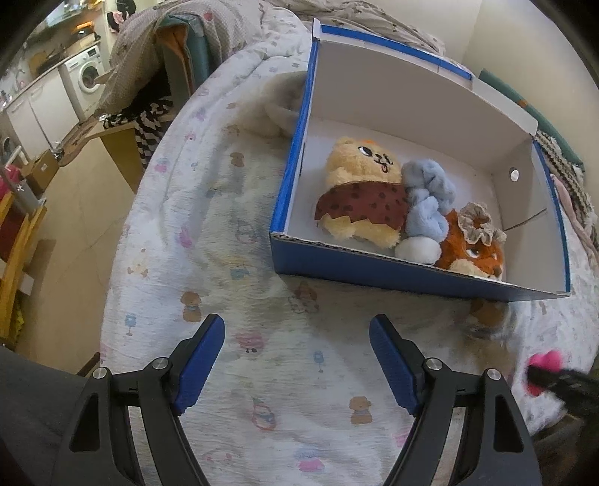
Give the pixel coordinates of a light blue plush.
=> (427, 202)
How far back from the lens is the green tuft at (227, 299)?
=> I can't find the green tuft in this picture.
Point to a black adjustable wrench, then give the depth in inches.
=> I don't see a black adjustable wrench.
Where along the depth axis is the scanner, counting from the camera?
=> I can't spot any scanner.
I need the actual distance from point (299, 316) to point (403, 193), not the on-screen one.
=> Straight line: 6.0 inches.
